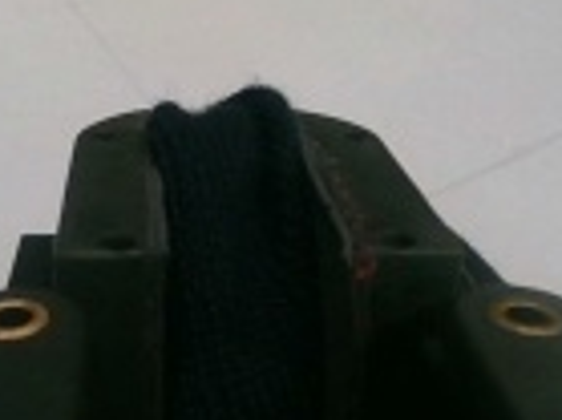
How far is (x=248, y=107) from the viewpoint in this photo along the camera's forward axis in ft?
0.392

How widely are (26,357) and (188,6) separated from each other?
203 millimetres

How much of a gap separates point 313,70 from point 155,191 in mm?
161

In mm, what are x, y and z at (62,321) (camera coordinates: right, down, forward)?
(-19, 10, 75)

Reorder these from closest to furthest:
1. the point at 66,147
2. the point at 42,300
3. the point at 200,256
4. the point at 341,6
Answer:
1. the point at 42,300
2. the point at 200,256
3. the point at 66,147
4. the point at 341,6

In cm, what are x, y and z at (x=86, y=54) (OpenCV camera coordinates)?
(-5.3, -4.2, 23.7)

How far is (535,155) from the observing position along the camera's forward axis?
0.828 ft

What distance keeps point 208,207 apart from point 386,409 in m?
0.032

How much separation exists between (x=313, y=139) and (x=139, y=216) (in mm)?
28

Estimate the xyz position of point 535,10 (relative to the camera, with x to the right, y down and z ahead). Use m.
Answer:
(0.080, -0.064, 0.296)

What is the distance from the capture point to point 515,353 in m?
0.073

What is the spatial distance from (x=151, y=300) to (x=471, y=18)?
0.737 feet

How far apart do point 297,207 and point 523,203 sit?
150mm

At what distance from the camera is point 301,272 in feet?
0.321

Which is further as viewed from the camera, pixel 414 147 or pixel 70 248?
pixel 414 147

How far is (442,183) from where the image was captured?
9.27 inches

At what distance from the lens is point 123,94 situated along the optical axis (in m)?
0.231

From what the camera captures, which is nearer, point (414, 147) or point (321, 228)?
point (321, 228)

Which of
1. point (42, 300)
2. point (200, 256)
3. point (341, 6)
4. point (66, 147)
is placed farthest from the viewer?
point (341, 6)

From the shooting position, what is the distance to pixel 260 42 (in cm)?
25.6

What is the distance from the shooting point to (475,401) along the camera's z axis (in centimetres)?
7.2

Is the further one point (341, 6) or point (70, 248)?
point (341, 6)

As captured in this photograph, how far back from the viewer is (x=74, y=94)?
227 mm
